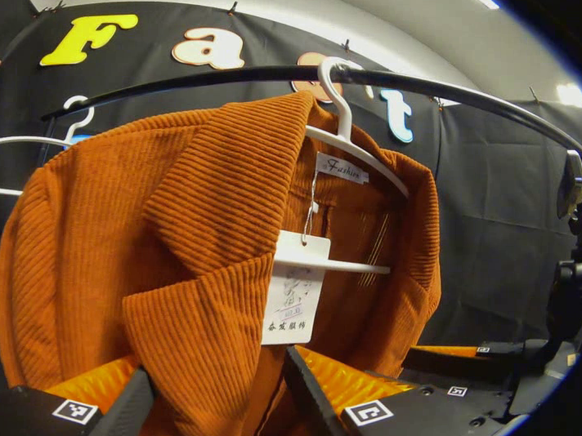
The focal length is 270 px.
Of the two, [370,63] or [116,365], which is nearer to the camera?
[116,365]

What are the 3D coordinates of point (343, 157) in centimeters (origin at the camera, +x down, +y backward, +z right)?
(-5.1, -19.2, 4.2)

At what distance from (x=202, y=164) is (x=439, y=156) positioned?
102.7 cm

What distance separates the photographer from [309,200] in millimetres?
179

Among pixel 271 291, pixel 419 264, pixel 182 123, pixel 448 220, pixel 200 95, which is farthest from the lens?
pixel 448 220

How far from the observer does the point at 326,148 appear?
0.18 m

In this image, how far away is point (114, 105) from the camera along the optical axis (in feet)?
1.75

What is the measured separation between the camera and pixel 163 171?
118 millimetres

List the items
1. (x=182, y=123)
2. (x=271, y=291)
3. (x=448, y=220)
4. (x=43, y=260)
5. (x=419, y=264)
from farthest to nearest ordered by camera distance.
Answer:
(x=448, y=220) → (x=419, y=264) → (x=271, y=291) → (x=182, y=123) → (x=43, y=260)

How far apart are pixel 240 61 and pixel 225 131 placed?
77.7 cm

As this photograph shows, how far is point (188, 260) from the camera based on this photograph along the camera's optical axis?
0.11 m

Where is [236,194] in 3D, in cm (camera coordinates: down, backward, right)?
(-1.2, -11.8, -2.5)

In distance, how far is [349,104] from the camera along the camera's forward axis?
82.3 cm

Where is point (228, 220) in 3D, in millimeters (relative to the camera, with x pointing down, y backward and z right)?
(1, -115, -28)

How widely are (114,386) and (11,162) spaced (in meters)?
0.81

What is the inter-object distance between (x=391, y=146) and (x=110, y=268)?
3.073 feet

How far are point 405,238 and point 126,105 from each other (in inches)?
28.80

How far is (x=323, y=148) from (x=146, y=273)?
148mm

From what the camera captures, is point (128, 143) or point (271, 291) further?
point (271, 291)

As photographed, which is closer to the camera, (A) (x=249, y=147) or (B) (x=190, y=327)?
(B) (x=190, y=327)

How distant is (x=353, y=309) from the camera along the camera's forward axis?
0.20m

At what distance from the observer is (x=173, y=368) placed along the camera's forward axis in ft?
0.30

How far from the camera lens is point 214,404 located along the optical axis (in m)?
0.09
